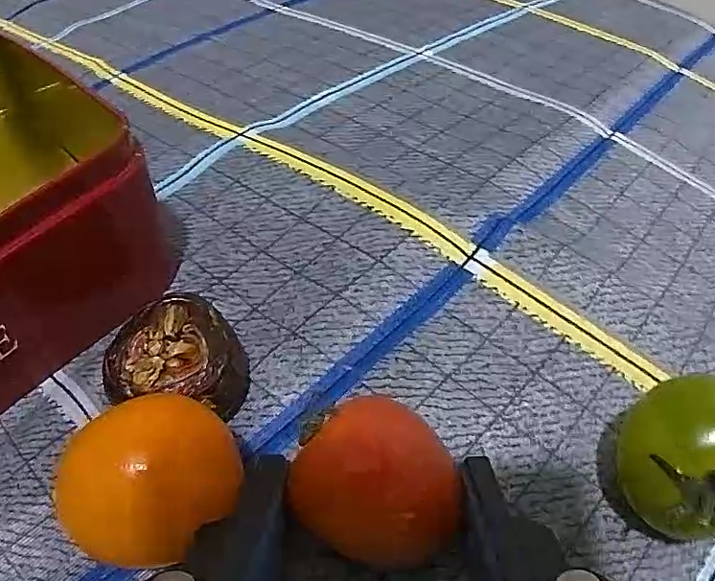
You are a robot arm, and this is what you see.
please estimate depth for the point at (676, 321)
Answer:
Somewhere near 15.8 cm.
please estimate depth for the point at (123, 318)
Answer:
Somewhere near 15.8 cm.
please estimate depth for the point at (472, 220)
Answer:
Somewhere near 18.7 cm.
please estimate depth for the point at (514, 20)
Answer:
Somewhere near 31.1 cm.
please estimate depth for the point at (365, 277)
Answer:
Somewhere near 16.9 cm.
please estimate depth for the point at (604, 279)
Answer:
Somewhere near 17.0 cm.
